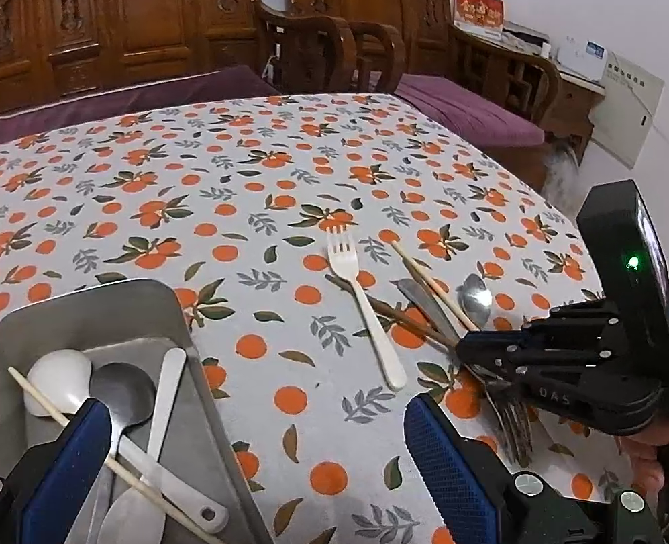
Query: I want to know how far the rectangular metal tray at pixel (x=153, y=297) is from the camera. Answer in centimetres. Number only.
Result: 23.7
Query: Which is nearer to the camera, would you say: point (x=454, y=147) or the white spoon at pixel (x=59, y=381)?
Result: white spoon at pixel (x=59, y=381)
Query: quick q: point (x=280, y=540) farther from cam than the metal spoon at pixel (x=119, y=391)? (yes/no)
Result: no
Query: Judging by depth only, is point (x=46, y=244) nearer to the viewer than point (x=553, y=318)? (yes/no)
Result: no
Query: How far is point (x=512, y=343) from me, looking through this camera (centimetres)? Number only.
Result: 24.8
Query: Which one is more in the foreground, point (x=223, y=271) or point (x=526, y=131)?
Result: point (x=223, y=271)
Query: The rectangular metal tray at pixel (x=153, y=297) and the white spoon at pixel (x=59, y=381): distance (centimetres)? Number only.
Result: 7.9
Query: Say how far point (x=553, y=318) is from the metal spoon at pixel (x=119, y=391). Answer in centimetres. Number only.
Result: 28.8
